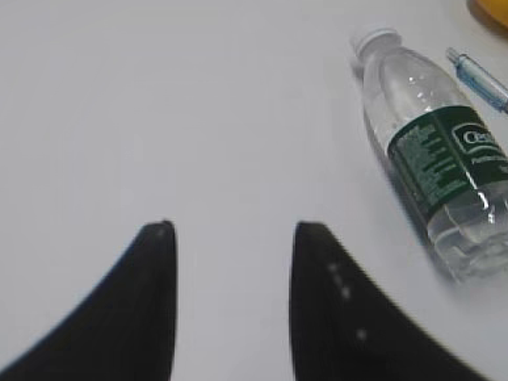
distance gripper fingertips→the bottle at (482,214)? (Unit: meters)
Answer:
0.260
